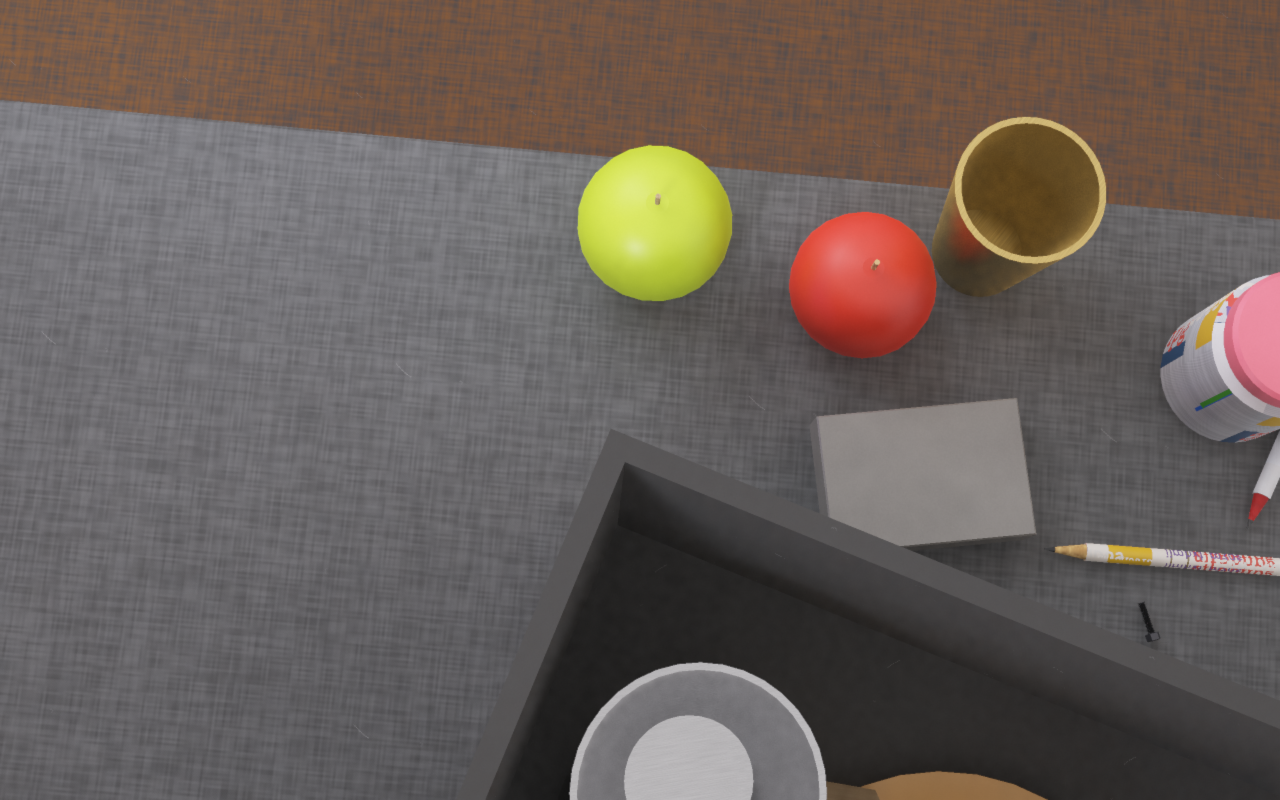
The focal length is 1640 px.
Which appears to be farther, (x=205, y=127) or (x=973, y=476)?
(x=205, y=127)

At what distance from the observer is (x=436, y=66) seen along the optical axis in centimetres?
183.2

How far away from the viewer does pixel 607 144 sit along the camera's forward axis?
1821 mm

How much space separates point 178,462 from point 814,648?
0.330 metres

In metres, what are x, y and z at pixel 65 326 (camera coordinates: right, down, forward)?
(-0.291, -0.037, 0.831)

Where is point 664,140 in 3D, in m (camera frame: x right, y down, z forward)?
(0.027, -0.288, 1.824)

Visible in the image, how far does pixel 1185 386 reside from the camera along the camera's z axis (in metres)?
0.805

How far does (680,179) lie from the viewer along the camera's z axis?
30.81 inches

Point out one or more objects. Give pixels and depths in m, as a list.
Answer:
- box (926,474): 0.800 m
- cup (1017,205): 0.831 m

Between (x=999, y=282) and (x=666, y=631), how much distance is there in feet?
0.774

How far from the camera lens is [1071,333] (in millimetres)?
844

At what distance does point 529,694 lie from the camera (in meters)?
0.593

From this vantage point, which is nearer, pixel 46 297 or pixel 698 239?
pixel 698 239

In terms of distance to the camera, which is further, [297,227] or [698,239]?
[297,227]

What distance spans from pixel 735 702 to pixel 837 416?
0.532 ft

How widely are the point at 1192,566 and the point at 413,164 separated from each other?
1.457 feet

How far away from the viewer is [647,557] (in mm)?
814

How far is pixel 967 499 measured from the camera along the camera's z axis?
2.619ft
